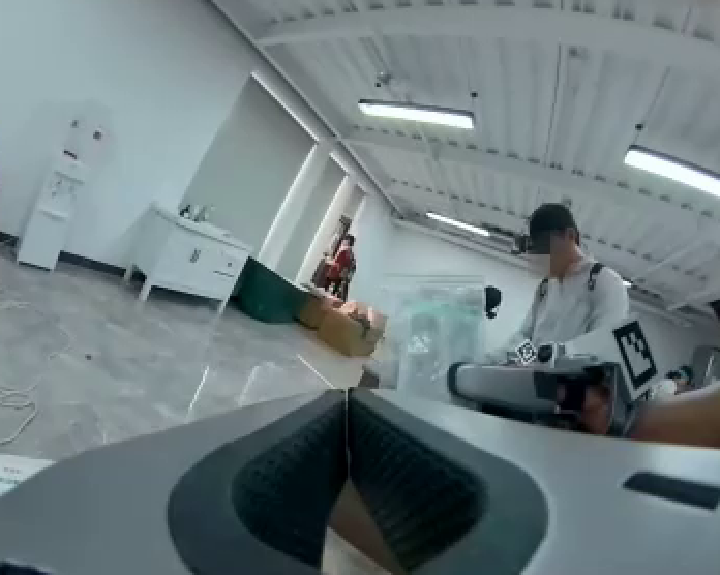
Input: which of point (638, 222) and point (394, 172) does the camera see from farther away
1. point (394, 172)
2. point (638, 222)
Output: 1.
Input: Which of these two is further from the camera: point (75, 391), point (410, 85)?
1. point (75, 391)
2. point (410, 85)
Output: 2.
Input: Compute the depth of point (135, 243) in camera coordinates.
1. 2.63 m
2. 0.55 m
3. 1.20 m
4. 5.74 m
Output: 1.
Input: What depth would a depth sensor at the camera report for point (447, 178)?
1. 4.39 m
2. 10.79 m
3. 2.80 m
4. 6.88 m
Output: 1.
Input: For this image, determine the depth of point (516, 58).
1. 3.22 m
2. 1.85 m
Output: 2.
